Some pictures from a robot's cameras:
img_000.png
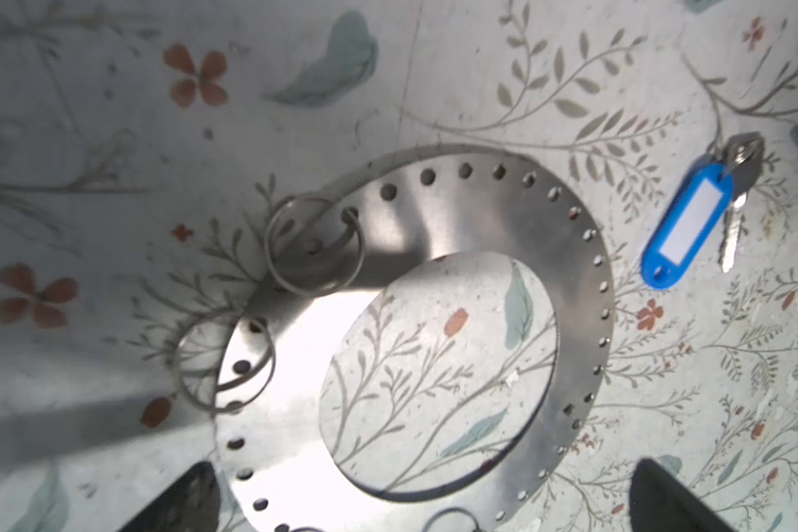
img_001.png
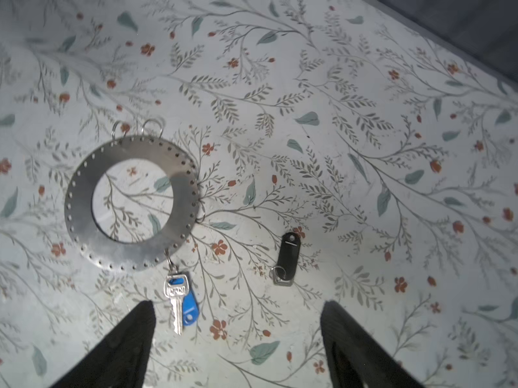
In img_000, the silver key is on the right.
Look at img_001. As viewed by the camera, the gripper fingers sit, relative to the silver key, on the right.
